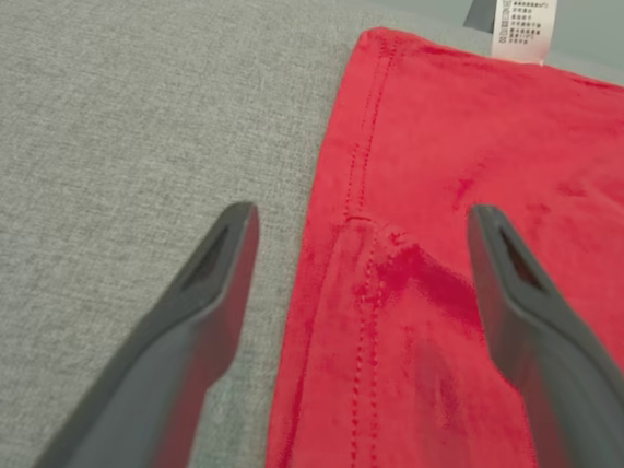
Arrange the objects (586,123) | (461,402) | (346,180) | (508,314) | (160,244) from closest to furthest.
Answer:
(508,314), (461,402), (160,244), (346,180), (586,123)

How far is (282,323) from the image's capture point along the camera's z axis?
143 mm

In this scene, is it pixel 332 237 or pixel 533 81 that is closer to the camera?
pixel 332 237

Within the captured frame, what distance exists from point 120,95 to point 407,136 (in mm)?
104

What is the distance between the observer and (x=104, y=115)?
181 mm

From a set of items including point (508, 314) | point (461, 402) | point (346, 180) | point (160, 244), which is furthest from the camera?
point (346, 180)

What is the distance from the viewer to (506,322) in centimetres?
8.3

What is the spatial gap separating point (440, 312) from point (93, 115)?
12.9 centimetres

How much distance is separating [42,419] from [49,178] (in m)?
0.07

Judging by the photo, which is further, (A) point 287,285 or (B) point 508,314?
(A) point 287,285

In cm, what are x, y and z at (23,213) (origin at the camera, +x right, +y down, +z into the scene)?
(-7.9, -0.6, 15.0)

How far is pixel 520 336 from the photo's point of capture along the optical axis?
0.08m

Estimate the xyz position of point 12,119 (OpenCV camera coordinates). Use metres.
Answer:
(-0.095, -0.037, 0.172)

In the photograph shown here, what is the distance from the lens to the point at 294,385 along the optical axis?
0.13m

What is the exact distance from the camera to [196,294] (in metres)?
0.08

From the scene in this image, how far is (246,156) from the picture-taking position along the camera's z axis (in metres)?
0.18

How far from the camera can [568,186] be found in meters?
0.19

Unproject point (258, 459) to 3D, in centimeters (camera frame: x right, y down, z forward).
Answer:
(-1.1, 4.9, 12.1)

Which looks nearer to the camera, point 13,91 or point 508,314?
point 508,314

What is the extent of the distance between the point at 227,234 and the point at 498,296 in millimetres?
47

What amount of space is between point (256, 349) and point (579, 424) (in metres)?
0.09

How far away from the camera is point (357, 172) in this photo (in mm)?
178

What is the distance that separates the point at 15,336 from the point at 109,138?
0.07m
